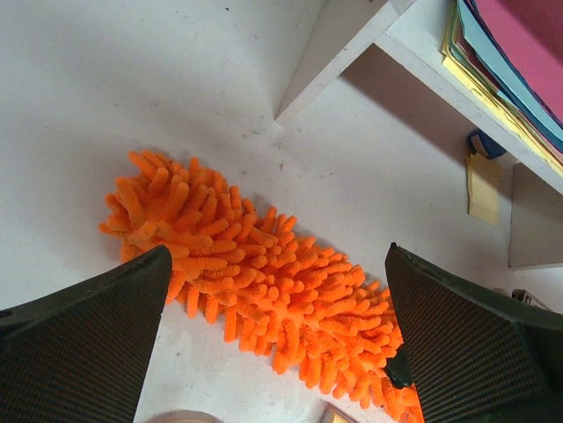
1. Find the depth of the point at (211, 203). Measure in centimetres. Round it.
21 centimetres or so.
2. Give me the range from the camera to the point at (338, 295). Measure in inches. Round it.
Depth: 9 inches.
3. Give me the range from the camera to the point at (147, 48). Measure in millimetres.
Close to 260 millimetres.
